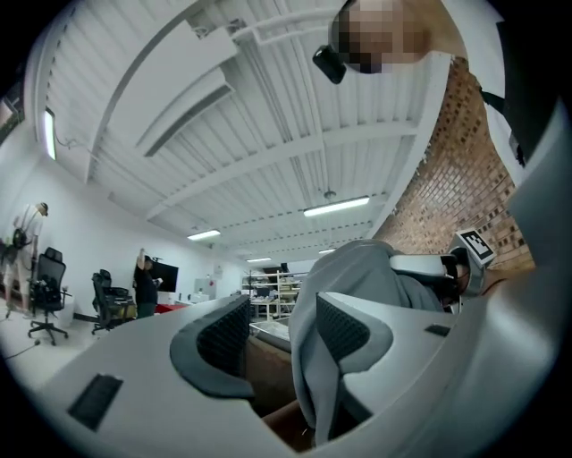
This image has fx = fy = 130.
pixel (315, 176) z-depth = 2.19 meters
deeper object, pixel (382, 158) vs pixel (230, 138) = pixel (382, 158)
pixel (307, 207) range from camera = 3.05 meters
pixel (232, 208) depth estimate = 2.99 meters
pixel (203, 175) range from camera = 2.02 meters
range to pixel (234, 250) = 5.44 meters
